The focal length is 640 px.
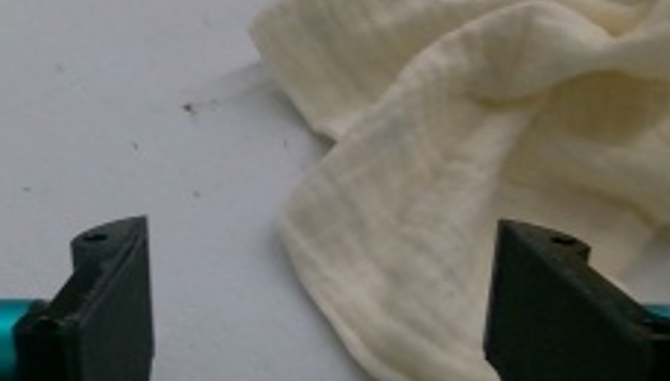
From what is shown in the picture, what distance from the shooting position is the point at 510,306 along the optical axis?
0.326 feet

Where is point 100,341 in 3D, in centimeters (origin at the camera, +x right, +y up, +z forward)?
(-2.9, -1.8, 7.4)

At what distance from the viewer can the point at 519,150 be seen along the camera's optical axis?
0.208 metres

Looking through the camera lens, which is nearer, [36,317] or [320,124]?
[36,317]

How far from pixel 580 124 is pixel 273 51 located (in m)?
0.106

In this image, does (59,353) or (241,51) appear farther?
(241,51)

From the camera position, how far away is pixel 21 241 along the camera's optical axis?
17.8 cm

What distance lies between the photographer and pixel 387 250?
19.1 centimetres

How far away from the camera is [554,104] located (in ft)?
0.687

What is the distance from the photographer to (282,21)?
234 mm

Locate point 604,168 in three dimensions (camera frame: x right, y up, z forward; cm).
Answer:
(8.2, 0.6, 20.7)

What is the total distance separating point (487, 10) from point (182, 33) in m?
0.123

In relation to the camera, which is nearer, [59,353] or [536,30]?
[59,353]

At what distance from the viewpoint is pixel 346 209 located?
0.624 feet

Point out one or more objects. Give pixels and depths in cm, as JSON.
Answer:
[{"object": "cloth", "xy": [522, 130], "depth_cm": 20.7}]

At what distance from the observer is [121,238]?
0.090 metres

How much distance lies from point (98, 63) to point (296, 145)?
90 millimetres
